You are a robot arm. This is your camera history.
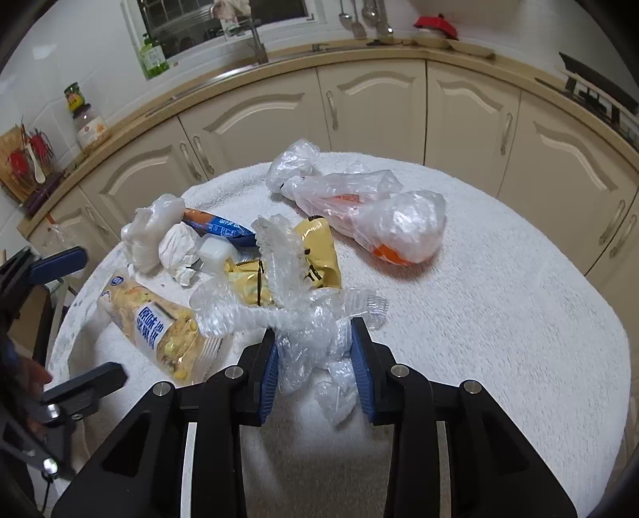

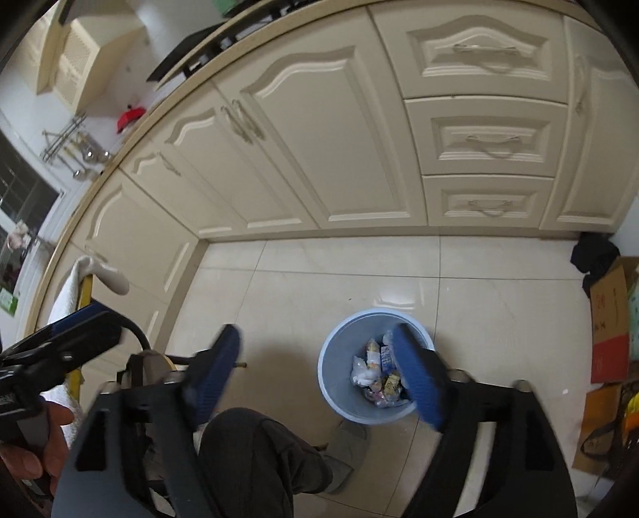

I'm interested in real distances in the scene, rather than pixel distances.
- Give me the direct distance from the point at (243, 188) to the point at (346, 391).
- Around 0.737 meters.
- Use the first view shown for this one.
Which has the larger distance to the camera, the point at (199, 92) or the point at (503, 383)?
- The point at (199, 92).
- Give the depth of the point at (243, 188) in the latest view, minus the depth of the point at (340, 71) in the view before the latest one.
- 0.256 meters.
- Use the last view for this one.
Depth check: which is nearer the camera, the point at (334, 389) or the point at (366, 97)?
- The point at (366, 97).
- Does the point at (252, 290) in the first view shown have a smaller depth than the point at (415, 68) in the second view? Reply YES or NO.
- YES.
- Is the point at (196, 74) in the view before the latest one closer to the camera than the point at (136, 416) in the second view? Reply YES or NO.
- NO.
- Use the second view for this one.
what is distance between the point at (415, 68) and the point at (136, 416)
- Around 0.575 meters.
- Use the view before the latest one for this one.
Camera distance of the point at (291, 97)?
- Around 0.613 meters.
